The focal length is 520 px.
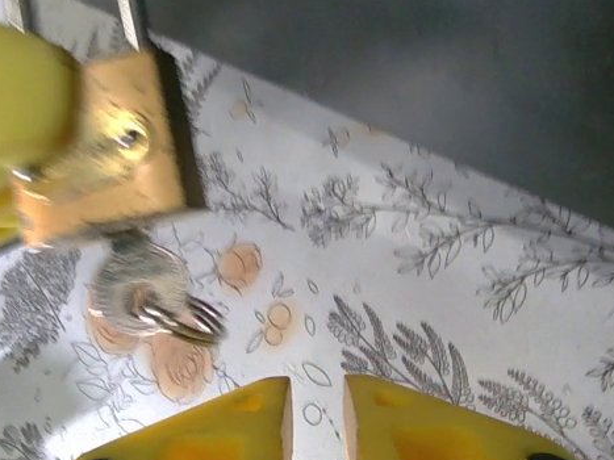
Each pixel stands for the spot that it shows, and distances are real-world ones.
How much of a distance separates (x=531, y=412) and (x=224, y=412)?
8.4 cm

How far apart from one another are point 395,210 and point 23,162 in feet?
0.360

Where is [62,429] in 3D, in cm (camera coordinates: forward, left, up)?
(20.4, 9.6, -7.8)

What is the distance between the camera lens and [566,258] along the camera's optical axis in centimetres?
13.2

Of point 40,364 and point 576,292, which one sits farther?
point 40,364

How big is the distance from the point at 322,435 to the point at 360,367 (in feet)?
0.074

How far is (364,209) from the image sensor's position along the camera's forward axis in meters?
0.165

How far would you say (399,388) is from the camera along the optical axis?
0.276ft

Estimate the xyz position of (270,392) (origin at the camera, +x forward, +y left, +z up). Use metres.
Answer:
(0.083, 0.006, -0.026)

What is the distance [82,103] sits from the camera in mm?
76

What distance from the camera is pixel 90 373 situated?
205mm

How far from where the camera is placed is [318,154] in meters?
0.181

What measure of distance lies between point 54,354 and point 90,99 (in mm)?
177

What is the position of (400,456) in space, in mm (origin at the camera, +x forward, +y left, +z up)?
(70, -12, -30)

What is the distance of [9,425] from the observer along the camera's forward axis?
0.723 feet

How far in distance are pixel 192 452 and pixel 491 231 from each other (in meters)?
0.101

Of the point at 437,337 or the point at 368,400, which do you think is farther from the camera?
the point at 437,337

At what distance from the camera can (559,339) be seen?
12.7 centimetres

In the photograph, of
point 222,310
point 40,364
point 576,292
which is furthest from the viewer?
point 40,364

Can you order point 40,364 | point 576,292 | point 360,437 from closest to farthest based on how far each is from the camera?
point 360,437, point 576,292, point 40,364

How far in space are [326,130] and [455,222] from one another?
0.059 m

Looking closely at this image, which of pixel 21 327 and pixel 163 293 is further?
pixel 21 327

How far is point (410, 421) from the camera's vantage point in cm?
7.3
